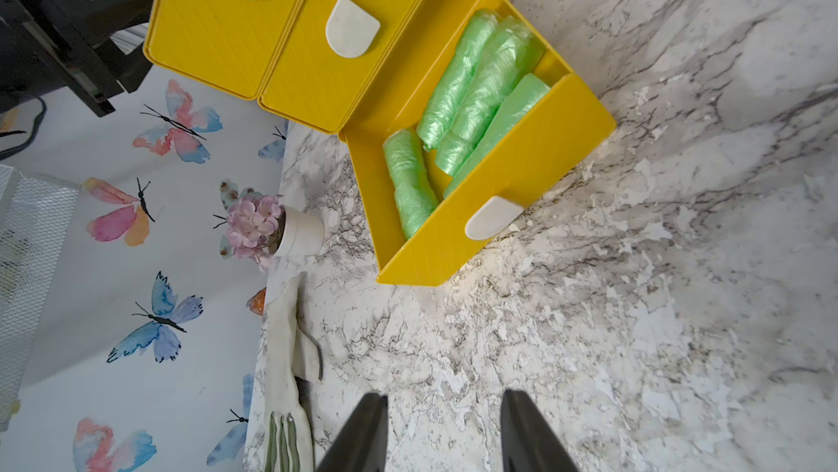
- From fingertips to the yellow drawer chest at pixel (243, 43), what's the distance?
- 0.268 meters.
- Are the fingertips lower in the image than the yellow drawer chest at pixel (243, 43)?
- Yes.
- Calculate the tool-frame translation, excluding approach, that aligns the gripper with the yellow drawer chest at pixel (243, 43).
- 0.142 meters to the left, 0.087 meters up.
